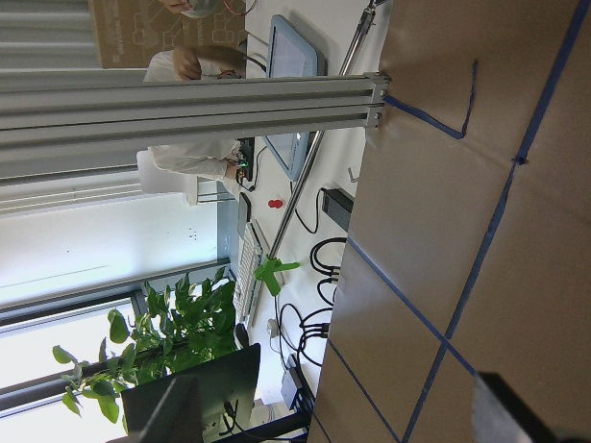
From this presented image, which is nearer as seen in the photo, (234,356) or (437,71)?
(437,71)

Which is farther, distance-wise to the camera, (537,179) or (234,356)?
(234,356)

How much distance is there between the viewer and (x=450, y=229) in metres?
0.522

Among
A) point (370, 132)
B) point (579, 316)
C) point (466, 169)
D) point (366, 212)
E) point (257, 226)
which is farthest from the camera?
point (257, 226)

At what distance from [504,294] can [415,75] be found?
26.8cm

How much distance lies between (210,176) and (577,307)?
142.0 centimetres

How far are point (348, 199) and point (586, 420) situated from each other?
0.513 meters

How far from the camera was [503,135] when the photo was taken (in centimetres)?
43.5

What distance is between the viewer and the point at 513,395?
5.01 inches

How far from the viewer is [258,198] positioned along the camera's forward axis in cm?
128.2

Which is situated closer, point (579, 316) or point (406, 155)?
point (579, 316)

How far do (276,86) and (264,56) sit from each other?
62.8 centimetres

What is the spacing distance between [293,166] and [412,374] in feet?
1.628

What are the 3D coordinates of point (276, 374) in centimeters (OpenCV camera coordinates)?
(-6.0, 47.6, 139.3)

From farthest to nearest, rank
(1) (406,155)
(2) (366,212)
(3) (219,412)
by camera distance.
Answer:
(3) (219,412), (2) (366,212), (1) (406,155)

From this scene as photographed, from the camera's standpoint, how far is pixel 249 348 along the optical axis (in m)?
1.032

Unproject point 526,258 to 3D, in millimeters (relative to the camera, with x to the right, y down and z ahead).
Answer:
(226, 37, 436)

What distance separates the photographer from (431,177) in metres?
0.533

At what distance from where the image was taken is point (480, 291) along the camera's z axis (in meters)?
0.497

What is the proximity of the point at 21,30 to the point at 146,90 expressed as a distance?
3006mm

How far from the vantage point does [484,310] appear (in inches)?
19.52

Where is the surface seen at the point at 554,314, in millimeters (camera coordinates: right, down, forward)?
(245, 88, 418)

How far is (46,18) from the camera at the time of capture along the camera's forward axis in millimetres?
2811
